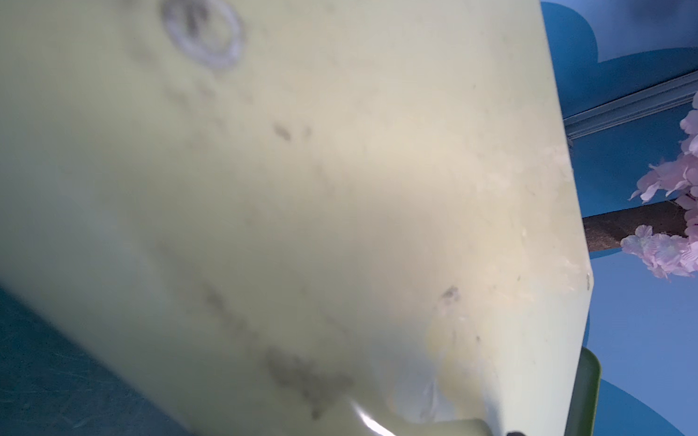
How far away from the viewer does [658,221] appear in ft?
1.254

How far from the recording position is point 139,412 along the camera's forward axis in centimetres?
21.2

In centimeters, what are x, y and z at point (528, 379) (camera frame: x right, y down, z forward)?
(6.5, 5.5, 10.5)

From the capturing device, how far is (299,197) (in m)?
0.052

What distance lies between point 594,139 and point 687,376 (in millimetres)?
438

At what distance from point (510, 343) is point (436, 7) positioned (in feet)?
0.300

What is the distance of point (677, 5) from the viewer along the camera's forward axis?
14.08 inches

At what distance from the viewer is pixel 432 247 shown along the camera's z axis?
0.230 ft

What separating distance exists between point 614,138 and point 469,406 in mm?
688

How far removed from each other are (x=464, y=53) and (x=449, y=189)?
0.110ft

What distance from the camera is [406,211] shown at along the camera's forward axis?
64 millimetres

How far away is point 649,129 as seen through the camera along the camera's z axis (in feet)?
1.714

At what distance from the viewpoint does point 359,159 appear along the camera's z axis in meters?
0.056

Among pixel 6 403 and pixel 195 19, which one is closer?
pixel 195 19

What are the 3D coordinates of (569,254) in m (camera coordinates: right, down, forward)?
(0.109, 0.017, 0.147)

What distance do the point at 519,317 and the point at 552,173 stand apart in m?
0.065

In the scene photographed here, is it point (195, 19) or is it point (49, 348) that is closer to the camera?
point (195, 19)

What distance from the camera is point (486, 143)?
0.283ft

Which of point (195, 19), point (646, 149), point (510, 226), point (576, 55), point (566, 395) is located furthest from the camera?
point (646, 149)

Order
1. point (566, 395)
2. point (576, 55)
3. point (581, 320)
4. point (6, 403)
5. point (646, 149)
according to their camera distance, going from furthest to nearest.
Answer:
point (646, 149) → point (576, 55) → point (6, 403) → point (581, 320) → point (566, 395)

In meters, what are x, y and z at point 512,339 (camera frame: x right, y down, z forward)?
(0.054, 0.038, 0.097)

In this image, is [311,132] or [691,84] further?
[691,84]

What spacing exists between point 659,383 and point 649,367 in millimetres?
30
